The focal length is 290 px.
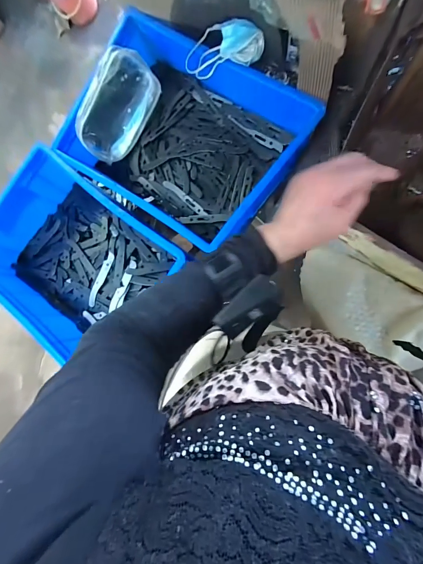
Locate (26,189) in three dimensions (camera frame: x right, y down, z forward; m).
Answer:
(-0.387, -0.195, 0.609)

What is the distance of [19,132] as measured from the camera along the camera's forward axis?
1627 millimetres

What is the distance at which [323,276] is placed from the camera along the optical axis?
19.63 inches

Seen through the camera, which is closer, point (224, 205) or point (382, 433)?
point (382, 433)

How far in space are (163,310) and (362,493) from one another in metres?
0.198

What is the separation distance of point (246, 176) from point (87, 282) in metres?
0.403

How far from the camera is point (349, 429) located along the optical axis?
159 mm

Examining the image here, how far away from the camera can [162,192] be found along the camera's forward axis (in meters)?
0.612

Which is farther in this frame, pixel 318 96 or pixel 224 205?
pixel 224 205

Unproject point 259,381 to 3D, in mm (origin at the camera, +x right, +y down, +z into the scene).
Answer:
(31, 65, 190)

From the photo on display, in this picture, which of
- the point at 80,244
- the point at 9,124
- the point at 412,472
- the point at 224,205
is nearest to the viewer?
the point at 412,472

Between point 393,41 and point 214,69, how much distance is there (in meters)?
0.261

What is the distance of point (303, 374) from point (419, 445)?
0.069 metres

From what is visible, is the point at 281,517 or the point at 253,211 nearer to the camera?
the point at 281,517

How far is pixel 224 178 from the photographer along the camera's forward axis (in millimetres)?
583

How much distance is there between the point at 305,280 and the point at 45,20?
1.866 meters

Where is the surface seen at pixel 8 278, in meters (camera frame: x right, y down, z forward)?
(-0.448, -0.008, 0.643)

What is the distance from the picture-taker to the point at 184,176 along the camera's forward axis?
1.983 ft

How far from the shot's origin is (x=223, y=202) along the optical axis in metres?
0.579

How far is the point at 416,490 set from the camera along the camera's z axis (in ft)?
0.488

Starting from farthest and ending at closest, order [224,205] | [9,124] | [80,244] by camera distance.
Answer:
1. [9,124]
2. [80,244]
3. [224,205]

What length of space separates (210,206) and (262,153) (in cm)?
14.1

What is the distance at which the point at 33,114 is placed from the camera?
1613 mm
